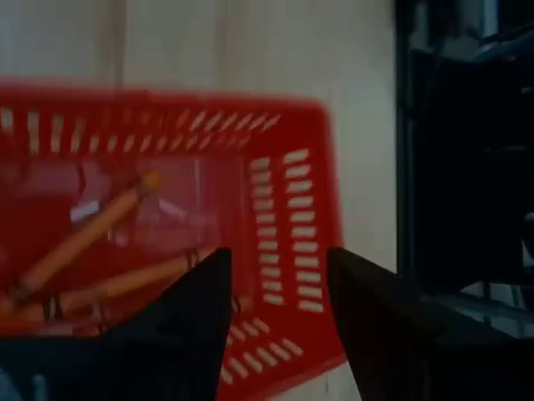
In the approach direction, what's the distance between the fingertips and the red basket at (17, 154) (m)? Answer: Approx. 0.042 m.
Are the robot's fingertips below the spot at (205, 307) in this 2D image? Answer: No.
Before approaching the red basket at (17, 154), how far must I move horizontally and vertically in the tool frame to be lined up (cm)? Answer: It's 10.3 cm left and 2.6 cm up.
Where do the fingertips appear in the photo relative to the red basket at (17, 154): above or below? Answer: The fingertips appear below the red basket at (17, 154) in the photo.
